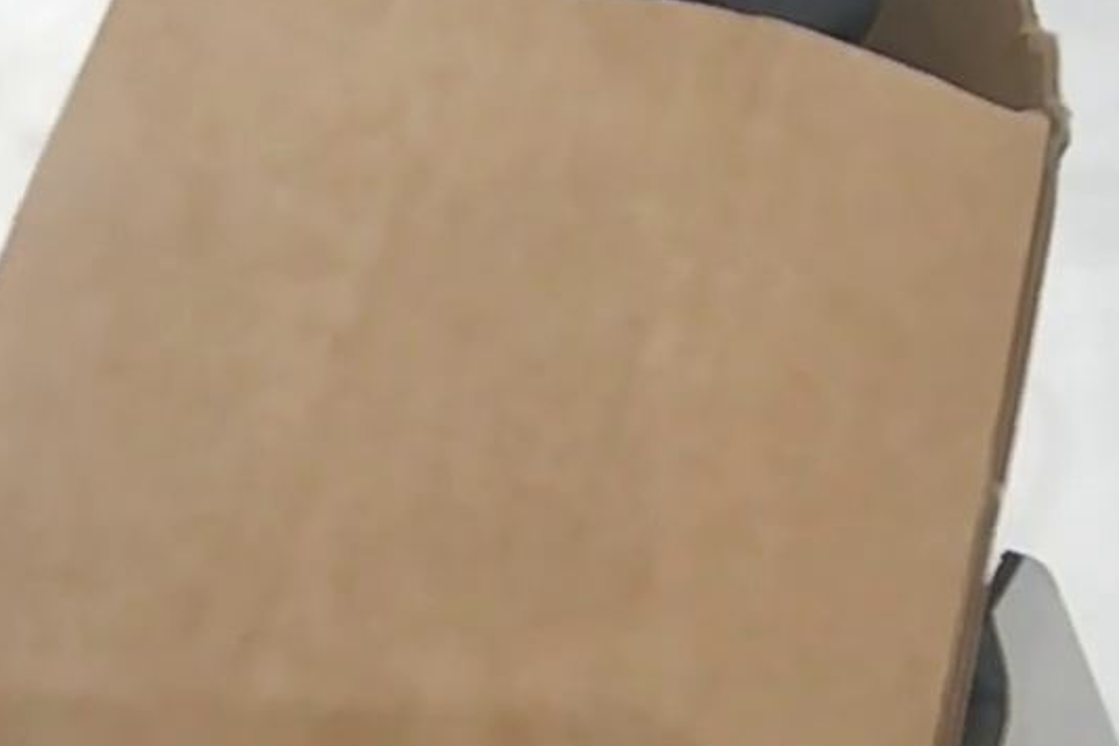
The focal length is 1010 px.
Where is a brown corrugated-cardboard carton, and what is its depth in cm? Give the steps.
Position in the image: (468, 443)
Opposite edges: (32, 182), (1001, 473)
Size in the image = sqrt((1001 - 32)^2 + (473 - 182)^2) = 1012 px
True size ≈ 8.0 cm
Depth = focal length * true size / size in the image = 1010 * 8.0 / 1012 = 8.0 cm
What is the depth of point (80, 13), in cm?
25.5
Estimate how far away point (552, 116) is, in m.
0.081
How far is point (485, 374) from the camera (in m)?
0.077
